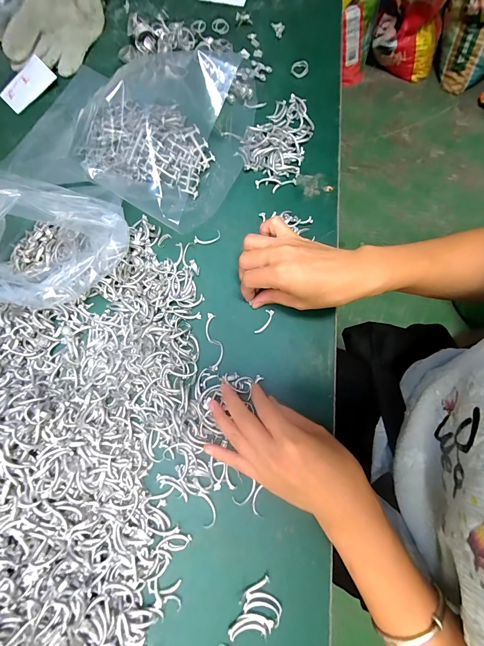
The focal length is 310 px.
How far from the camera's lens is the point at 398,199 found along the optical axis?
1176 mm

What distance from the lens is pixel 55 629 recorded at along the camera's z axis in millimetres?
250

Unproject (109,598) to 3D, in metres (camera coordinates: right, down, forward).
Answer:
(-0.113, 0.234, 0.263)

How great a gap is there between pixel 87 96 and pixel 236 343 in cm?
38.9

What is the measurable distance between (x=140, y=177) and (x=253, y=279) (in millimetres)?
211

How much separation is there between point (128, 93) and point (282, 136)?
21.9cm

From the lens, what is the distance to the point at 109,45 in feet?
1.473

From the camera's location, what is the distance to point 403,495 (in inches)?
12.02

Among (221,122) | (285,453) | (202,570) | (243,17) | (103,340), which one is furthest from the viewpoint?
(243,17)

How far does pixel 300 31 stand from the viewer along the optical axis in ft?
1.414

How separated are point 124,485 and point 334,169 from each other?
0.409 m

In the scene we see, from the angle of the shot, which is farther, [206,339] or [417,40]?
[417,40]

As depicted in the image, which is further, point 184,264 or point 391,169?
point 391,169

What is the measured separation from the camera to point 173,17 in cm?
44.6

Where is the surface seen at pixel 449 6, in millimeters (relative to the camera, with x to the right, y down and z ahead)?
(784, -1194, 1166)

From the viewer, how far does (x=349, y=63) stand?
1301 millimetres

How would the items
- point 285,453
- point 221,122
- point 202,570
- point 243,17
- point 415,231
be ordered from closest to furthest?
point 285,453 < point 202,570 < point 221,122 < point 243,17 < point 415,231

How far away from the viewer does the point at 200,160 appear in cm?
37.6

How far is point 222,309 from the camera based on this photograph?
33.6 centimetres

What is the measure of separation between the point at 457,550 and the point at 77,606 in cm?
29.3

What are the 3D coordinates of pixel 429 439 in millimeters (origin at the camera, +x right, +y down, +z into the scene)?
(170, 105, 279)

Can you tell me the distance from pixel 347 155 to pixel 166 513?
139.4cm

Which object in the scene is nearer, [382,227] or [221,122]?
[221,122]
